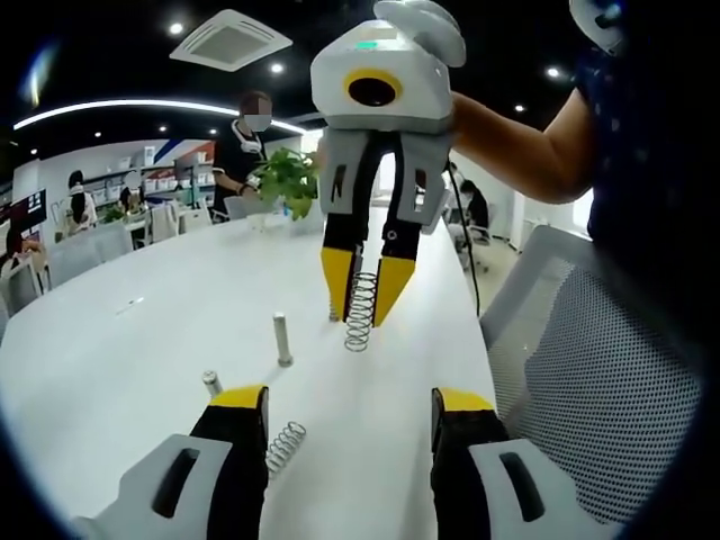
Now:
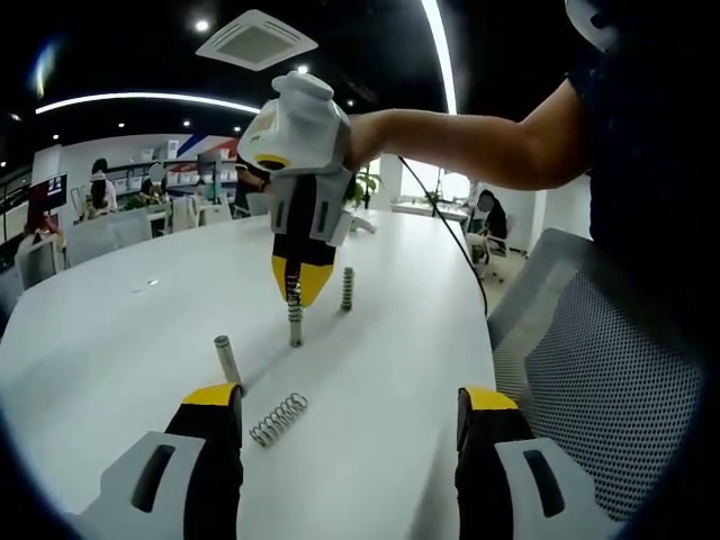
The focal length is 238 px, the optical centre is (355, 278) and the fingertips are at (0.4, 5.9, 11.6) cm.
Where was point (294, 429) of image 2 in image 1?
[293, 462]
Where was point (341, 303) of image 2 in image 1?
[328, 314]
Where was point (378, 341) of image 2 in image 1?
[371, 354]
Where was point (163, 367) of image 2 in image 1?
[156, 396]
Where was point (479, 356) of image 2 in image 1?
[476, 363]
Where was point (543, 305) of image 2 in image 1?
[539, 306]
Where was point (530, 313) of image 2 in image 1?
[524, 314]
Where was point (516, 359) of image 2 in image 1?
[513, 365]
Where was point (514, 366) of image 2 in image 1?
[511, 372]
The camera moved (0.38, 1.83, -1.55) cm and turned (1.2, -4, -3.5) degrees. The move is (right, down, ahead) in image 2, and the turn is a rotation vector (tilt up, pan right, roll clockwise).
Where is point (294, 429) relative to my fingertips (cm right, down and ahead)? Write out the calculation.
In image 1: (293, 462)
Lens distortion: too large to triangulate
Depth ~ 14.5 cm
Right of the camera ~ -4.5 cm
Down from the camera ~ 11.1 cm
Offset = (right, down, depth) - fingertips = (-4.5, 11.1, 14.5) - (0.4, 5.9, 11.6) = (-4.9, 5.2, 2.9) cm
Would the fingertips close on that exact spot? no
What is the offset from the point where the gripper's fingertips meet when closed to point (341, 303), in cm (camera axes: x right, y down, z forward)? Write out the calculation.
In image 1: (328, 314)
Lens distortion: small
Without the rotation = (328, 314) rotated by (-1.2, 4, 3.5) degrees = (342, 318)
Parallax in y = 318 - 303 = 15 px
Pixels from centre = 318 - 278 = 40 px
Depth = (focal length * move down - pixels from centre * move ahead) / parallax = (238 * 1.83 - 40 * (-1.55)) / 15 = (435.54 - (-62)) / 15 = 497.54 / 15 = 33.2 cm
Right of the camera = (x - centre x) * depth / focal length = (341 - 355) * 33.2 / 238 = -2.0 cm
Down from the camera = (y - centre y) * depth / focal length = (303 - 278) * 33.2 / 238 = 3.5 cm
Offset = (right, down, depth) - fingertips = (-2.0, 3.5, 33.2) - (0.4, 5.9, 11.6) = (-2.4, -2.4, 21.6) cm
Would the fingertips close on that exact spot? no
